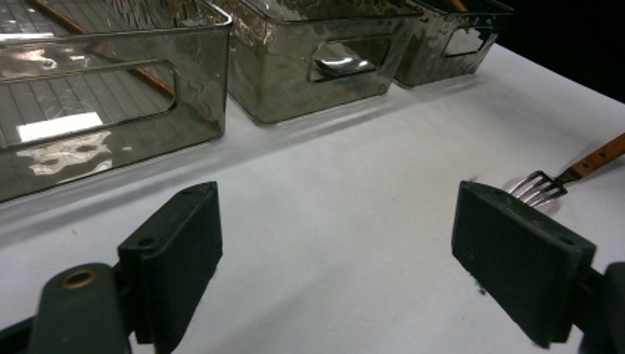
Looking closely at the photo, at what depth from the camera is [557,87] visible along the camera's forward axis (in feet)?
1.444

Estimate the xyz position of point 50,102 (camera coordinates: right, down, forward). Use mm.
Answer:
(-165, -47, 201)

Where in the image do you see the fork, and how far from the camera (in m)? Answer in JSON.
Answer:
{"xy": [550, 180], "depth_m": 0.249}

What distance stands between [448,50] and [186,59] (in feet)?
0.896

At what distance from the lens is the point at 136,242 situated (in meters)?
0.064

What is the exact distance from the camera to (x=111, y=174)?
0.174m

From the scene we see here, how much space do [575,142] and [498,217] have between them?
1.123 feet

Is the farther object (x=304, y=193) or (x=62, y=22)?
(x=62, y=22)

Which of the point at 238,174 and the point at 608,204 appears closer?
the point at 238,174

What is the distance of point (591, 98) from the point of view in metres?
0.443

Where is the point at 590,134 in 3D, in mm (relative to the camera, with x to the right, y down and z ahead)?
(310, -46, 351)

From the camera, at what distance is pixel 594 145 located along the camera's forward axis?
13.13 inches

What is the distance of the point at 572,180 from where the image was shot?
0.267m

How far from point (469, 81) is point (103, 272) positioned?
16.47 inches

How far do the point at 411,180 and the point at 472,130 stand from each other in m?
0.118

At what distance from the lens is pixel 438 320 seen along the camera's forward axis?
0.154 m

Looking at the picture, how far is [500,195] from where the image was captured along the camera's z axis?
0.278ft

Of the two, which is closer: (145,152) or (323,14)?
(145,152)
